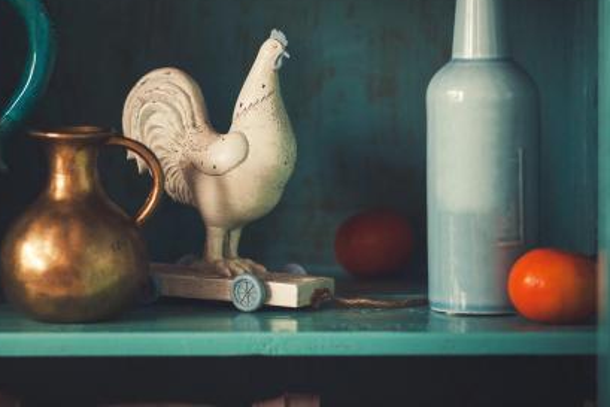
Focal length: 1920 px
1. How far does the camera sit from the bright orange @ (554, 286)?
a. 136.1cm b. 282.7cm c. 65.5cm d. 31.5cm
a
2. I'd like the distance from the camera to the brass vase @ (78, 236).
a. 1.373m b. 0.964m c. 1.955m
a
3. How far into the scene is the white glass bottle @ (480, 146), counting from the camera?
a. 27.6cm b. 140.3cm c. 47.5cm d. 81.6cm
b
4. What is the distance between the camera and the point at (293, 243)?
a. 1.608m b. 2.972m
a
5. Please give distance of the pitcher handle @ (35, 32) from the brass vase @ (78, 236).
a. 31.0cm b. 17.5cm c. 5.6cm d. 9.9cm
b
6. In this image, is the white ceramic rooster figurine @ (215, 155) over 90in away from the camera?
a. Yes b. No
b
